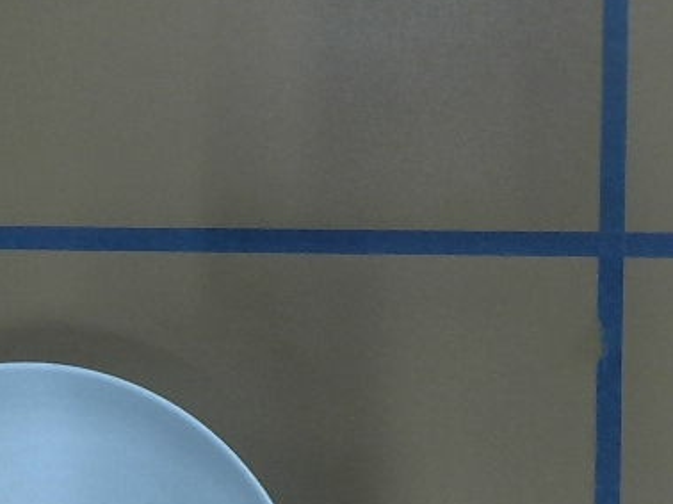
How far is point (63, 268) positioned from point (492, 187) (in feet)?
0.593

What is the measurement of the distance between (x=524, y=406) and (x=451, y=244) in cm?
7.2

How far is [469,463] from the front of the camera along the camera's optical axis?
0.325m

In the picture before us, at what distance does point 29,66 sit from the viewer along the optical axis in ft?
1.171

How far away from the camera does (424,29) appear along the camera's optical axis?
1.132 ft

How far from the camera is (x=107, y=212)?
348mm

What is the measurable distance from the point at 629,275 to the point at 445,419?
0.094m

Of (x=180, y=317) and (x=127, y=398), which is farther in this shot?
(x=180, y=317)

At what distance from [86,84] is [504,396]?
0.216 m

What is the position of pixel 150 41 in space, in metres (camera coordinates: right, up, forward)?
(-0.078, 0.087, 0.354)

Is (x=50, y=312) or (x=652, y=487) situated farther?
(x=50, y=312)

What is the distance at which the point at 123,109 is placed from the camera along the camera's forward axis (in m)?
0.352

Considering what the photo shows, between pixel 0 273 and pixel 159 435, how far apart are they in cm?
9.9

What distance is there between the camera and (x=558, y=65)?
339 mm

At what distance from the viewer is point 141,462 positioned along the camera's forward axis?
1.075 feet

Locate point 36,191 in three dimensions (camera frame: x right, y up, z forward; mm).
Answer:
(-126, 25, 351)

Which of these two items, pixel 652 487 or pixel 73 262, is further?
pixel 73 262

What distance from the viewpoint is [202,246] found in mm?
343

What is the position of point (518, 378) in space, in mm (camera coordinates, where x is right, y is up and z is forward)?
(73, -51, 327)

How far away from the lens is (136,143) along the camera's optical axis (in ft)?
1.148

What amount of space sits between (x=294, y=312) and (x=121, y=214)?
0.273ft
